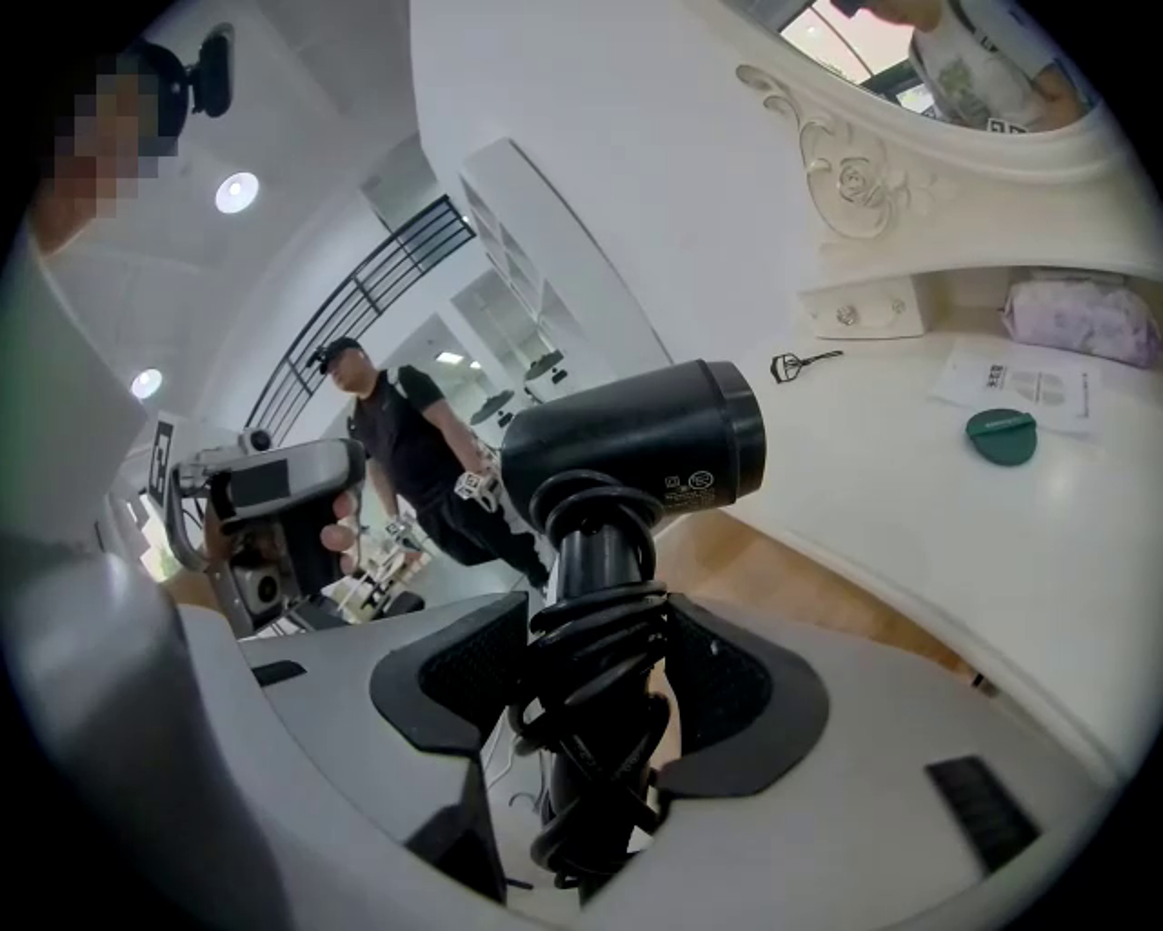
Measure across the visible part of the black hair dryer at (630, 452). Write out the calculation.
Real size ≈ 12.1 cm
Endpoints: (505, 483), (763, 420)
Apparent size = √((763 - 505)² + (483 - 420)²) = 266 px
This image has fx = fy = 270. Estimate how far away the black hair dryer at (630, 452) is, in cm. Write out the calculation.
Distance = focal length · real size / apparent size = 270 · 12.1 / 266 = 12.3 cm
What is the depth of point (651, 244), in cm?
68.9
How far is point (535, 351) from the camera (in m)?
3.548
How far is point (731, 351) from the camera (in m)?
0.745
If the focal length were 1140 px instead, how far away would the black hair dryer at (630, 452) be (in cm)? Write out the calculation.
Distance = focal length · real size / apparent size = 1140 · 12.1 / 266 = 51.9 cm
